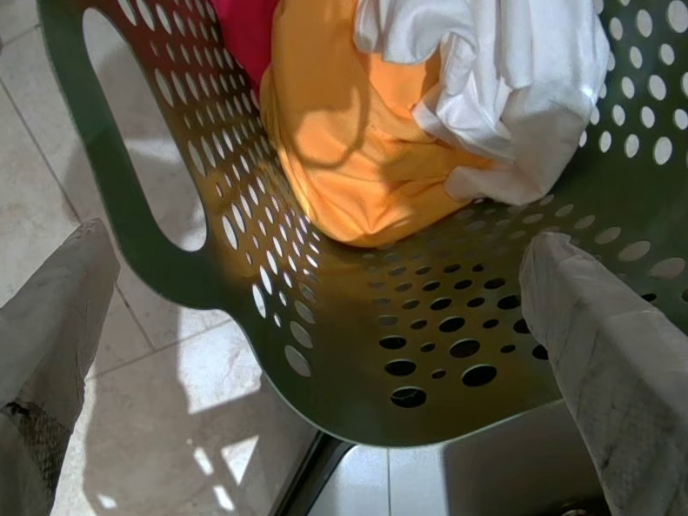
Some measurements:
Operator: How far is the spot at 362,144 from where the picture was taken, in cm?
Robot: Around 46.6 cm
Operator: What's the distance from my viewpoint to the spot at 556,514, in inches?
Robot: Around 15.3 in
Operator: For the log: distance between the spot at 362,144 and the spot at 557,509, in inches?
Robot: Around 11.7 in
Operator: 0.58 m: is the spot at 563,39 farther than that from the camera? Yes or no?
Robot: No
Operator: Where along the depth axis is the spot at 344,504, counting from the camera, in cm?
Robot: Around 36.8 cm
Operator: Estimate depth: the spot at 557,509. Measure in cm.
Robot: Around 38.7 cm
